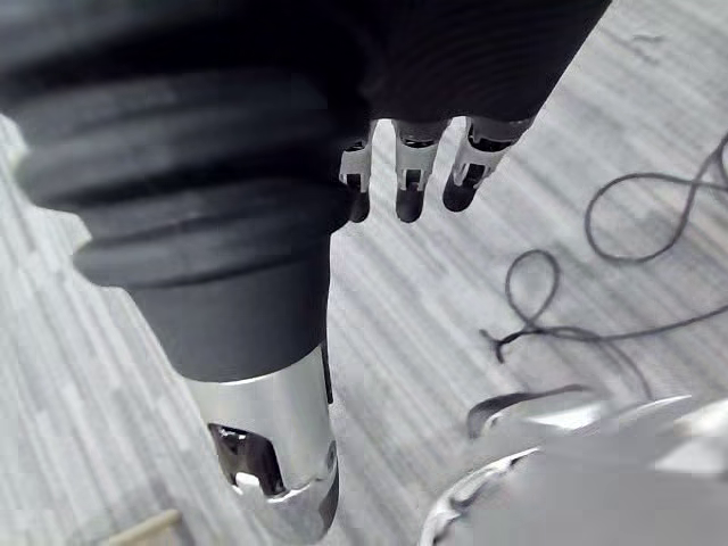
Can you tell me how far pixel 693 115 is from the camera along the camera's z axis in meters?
0.58

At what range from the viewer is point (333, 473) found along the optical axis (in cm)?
9.4

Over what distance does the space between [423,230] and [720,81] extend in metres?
0.57

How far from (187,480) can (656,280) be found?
0.94 metres

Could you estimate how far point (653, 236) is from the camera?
552 mm

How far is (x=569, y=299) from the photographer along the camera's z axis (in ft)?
1.86

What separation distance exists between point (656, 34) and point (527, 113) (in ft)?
2.81

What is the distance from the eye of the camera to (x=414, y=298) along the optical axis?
0.65 meters

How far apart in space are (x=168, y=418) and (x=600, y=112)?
41.77 inches

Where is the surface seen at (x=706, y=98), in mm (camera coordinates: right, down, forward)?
(609, -324, 580)

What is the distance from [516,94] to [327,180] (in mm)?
47

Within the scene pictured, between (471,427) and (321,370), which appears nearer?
(321,370)

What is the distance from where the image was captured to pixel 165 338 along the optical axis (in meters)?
0.06

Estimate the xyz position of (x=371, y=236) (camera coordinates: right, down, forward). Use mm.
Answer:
(35, -102, 705)

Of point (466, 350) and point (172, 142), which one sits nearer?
point (172, 142)

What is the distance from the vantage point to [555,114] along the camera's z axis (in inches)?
25.30

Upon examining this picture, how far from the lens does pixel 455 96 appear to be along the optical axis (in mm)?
65

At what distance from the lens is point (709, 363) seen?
1.621 feet

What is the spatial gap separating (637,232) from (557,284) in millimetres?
148

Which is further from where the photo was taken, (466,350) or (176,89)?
(466,350)

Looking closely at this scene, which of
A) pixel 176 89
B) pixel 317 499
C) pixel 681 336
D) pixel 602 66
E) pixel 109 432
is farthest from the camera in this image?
pixel 109 432

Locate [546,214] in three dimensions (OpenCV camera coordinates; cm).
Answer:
(33.8, -12.6, 60.8)

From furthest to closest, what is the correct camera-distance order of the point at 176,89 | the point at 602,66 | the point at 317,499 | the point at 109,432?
the point at 109,432 → the point at 602,66 → the point at 317,499 → the point at 176,89
